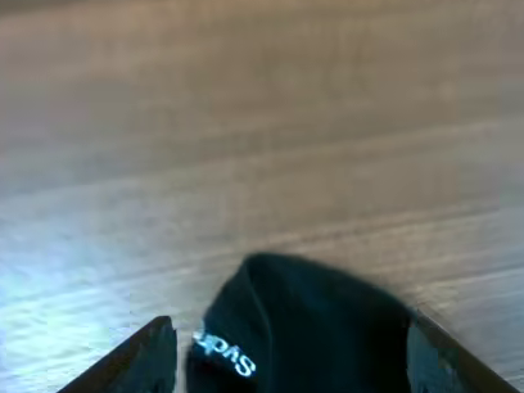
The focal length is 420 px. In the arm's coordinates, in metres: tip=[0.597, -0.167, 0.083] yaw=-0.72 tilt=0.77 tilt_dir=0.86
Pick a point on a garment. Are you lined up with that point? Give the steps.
Garment: at (312, 349)
Where the gripper would land if lowered straight down: (293, 331)
Gap right in the image ≈ 0.008 m
Gap up in the image ≈ -0.008 m
Image right, in the arm's axes = (cos(yaw), sin(yaw)) = (cos(-0.72), sin(-0.72)) = (0.752, -0.659)
Image up, in the arm's axes = (-sin(yaw), cos(yaw)) = (0.659, 0.752)
Move = gap right × image right + gap up × image up = 0.008 × (0.752, -0.659) + (-0.008) × (0.659, 0.752) = (0.001, -0.011) m
New position = tip + move = (0.597, -0.167) + (0.001, -0.011) = (0.598, -0.178) m
Distance to move = √(0.001² + (-0.011)²) = 0.011 m
Lined up (within 0.02 m)? 0.011 < 0.02, so yes
